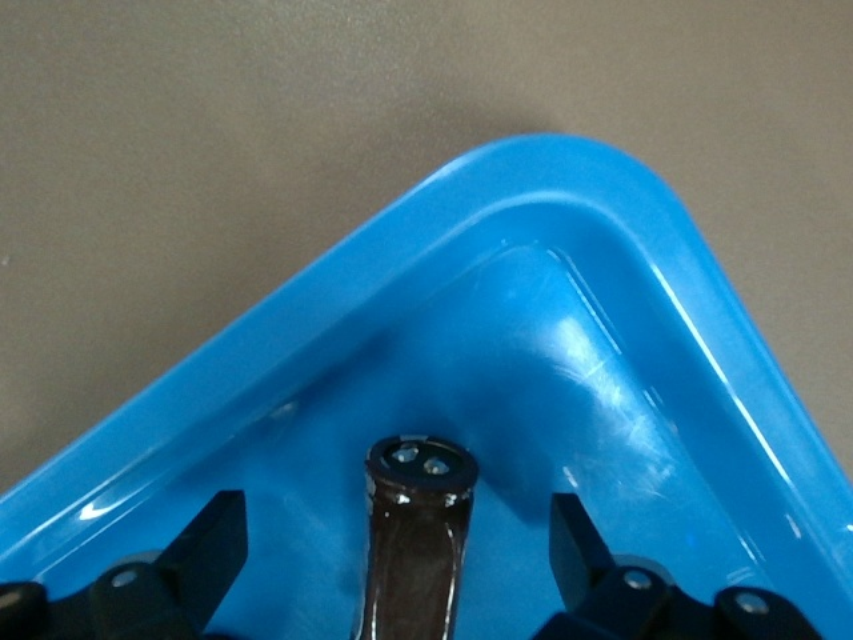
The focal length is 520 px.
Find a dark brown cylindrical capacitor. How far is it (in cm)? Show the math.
Pixel: (421, 476)
Opposite edges: (370, 536), (464, 543)
Size in pixels = √((464 − 370)² + (543 − 536)²) = 94 px
True size ≈ 2.3 cm
Distance from the camera = focal length × true size / size in pixels = 520 × 2.3 / 94 = 12.7 cm
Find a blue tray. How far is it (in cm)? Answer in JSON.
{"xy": [537, 312], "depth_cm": 13.8}
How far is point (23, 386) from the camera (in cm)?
15.2
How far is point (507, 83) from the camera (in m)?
0.13
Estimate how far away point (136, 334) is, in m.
0.15
